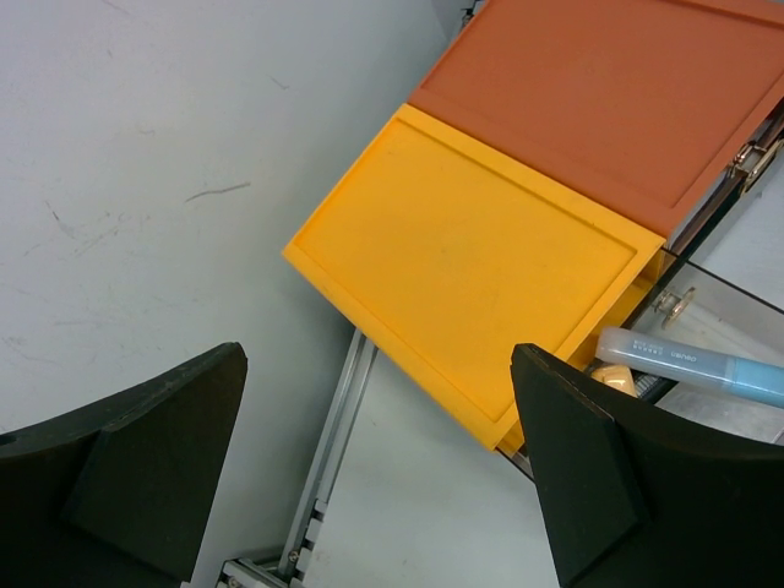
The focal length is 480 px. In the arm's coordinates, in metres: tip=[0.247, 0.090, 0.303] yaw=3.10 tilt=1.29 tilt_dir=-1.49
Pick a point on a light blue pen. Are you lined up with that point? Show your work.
Light blue pen: pixel (692, 365)
Spot straight below the gripper: (492, 418)
Offset right in the picture ≈ 0.115 m
Offset up in the picture ≈ 0.030 m
Picture right, in the arm's axes = (cos(yaw), sin(yaw)) = (cos(3.10), sin(3.10)) = (-0.999, 0.042)
Picture up, in the arm's axes = (-sin(yaw), cos(yaw)) = (-0.042, -0.999)
Move = offset right · picture right + offset up · picture up = 0.115 · (-0.999, 0.042) + 0.030 · (-0.042, -0.999) = (-0.116, -0.025) m
Target = tip + move = (0.247, 0.090) + (-0.116, -0.025) = (0.131, 0.065) m
Length of the move = √((-0.116)² + (-0.025)²) = 0.119 m
Lined up (within 0.02 m)? 0.119 ≥ 0.02, so no
